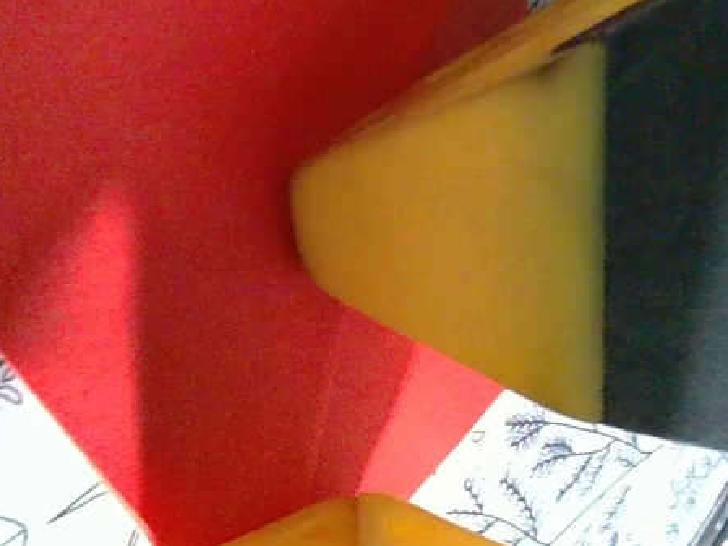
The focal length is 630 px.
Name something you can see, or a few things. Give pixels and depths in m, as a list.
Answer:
- red sheet [148, 151]: 0.067 m

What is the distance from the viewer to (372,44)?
8.7cm

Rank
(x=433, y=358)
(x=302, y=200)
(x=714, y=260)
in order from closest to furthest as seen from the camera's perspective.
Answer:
(x=714, y=260), (x=302, y=200), (x=433, y=358)

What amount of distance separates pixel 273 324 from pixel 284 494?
25 millimetres

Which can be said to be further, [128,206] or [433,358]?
[433,358]

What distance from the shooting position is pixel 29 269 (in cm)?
6.1

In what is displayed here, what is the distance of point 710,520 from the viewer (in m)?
0.24

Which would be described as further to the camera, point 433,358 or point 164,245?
point 433,358

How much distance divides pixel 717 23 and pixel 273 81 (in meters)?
0.05

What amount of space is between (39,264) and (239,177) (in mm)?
25

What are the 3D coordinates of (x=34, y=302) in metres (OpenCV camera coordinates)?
(-0.033, 0.003, 0.061)

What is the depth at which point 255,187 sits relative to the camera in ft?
0.25

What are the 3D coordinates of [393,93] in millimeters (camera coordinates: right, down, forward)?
(4, -26, 91)

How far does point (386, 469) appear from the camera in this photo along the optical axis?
101 mm

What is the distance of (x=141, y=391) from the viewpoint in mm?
70

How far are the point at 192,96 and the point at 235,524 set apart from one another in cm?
5.4

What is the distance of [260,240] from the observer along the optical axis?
79 mm

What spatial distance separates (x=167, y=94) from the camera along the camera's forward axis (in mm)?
68
